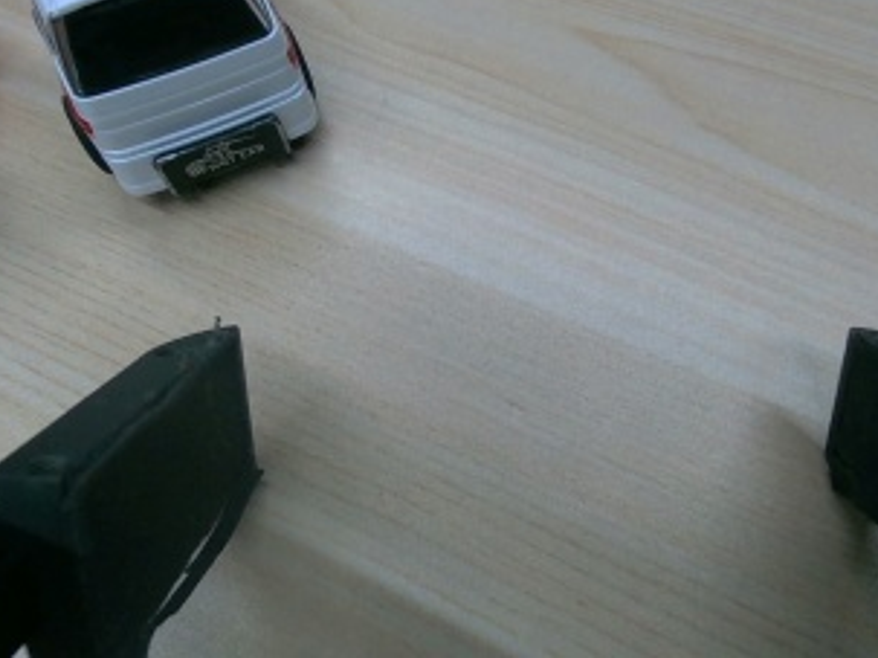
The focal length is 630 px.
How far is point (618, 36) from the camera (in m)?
0.14
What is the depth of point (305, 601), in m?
0.09
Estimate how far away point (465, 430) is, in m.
0.10
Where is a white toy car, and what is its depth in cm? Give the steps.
Location: (184, 71)
Endpoints: (65, 91), (283, 20)
Apparent size = √((283 − 65)² + (91 − 20)²) = 229 px
Actual size ≈ 3.6 cm
Distance = focal length × actual size ÷ apparent size = 630 × 3.6 ÷ 229 = 9.9 cm
